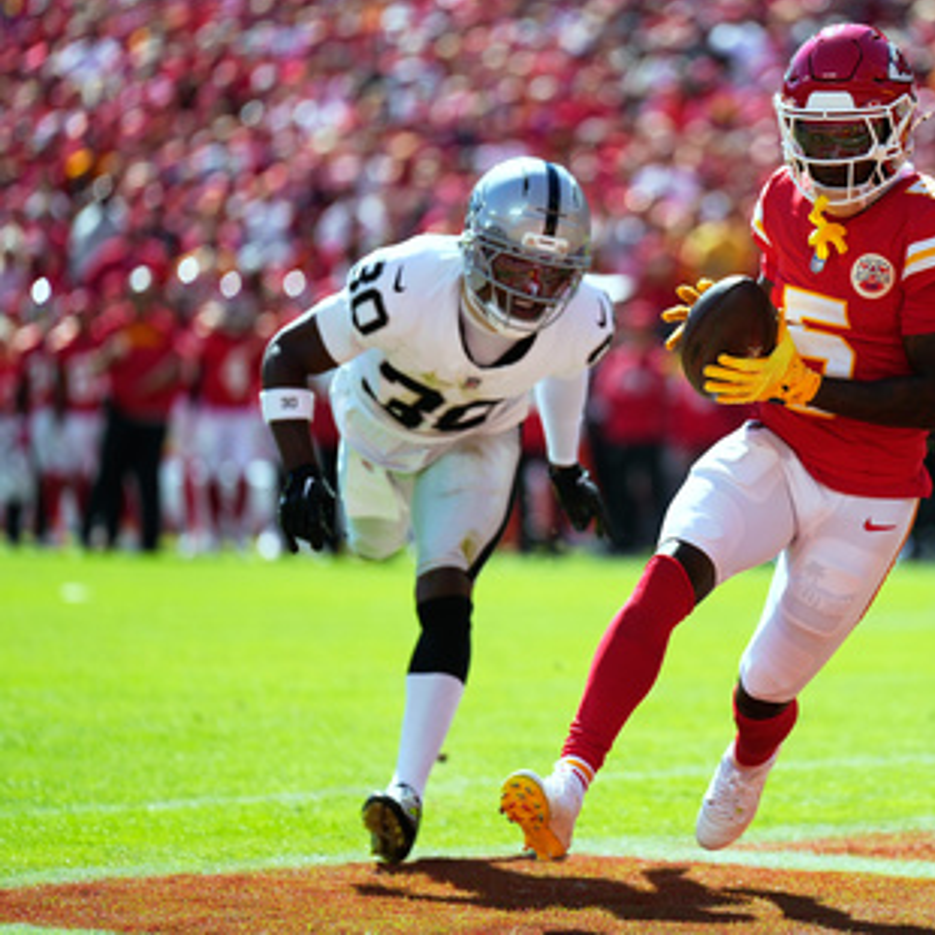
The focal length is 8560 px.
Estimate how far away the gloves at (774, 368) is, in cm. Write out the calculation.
Edges: (703, 374), (820, 374)
True span ~ 21.4 cm
Apparent span = 820 - 703 = 117 px
Depth = focal length * true span / apparent span = 8560 * 21.4 / 117 = 1565.7 cm
